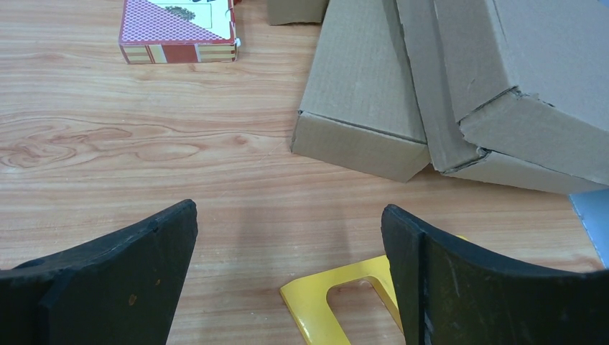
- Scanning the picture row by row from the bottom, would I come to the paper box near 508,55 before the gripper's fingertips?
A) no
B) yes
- A)
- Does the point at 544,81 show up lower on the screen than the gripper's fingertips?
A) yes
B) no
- B)
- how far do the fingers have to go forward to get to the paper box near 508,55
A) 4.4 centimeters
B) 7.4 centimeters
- A)
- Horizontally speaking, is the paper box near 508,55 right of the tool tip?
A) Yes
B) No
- A)
